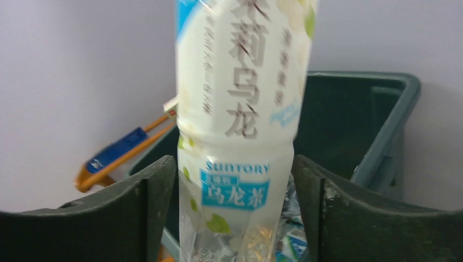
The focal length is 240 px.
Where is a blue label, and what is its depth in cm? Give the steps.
Pixel: (230, 193)
Endpoints: (202, 187), (266, 197)
Apparent size = sqrt((266 - 202)**2 + (197 - 187)**2) = 65 px
Physical size ~ 3.3 cm
Depth = focal length * physical size / apparent size = 240 * 3.3 / 65 = 12.2 cm
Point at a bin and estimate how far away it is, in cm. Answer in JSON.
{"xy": [359, 103], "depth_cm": 28.6}
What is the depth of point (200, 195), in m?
0.12
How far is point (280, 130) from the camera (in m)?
0.11
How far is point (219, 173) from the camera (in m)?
0.11
